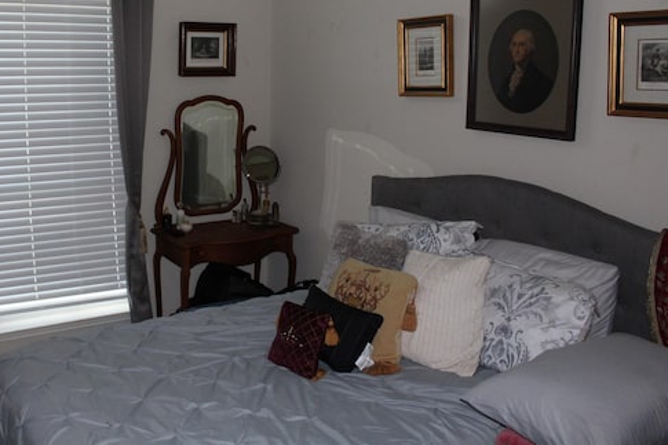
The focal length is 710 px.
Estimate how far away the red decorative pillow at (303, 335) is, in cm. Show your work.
Edge pixels: (309, 309), (292, 372)
Real size ~ 23.5 cm
Size in the image = sqrt((309 - 292)**2 + (372 - 309)**2) = 65 px
Distance = focal length * real size / size in the image = 710 * 23.5 / 65 = 256.7 cm
